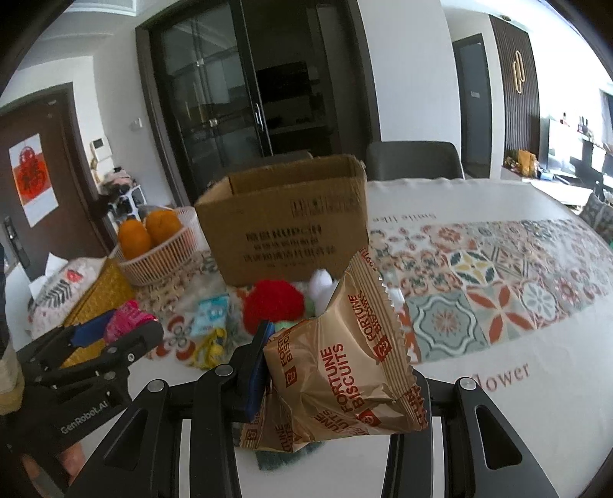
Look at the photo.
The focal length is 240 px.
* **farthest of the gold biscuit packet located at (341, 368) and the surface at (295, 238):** the surface at (295, 238)
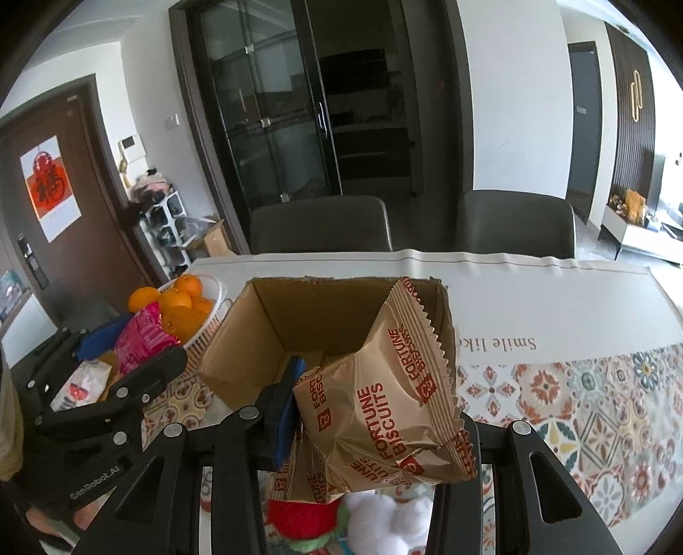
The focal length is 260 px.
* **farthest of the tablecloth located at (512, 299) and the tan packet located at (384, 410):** the tablecloth
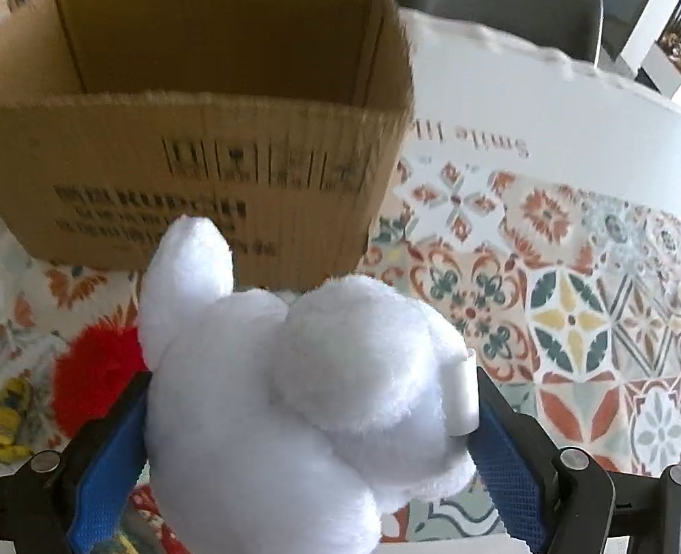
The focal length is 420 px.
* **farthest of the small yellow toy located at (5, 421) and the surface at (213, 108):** the small yellow toy located at (5, 421)
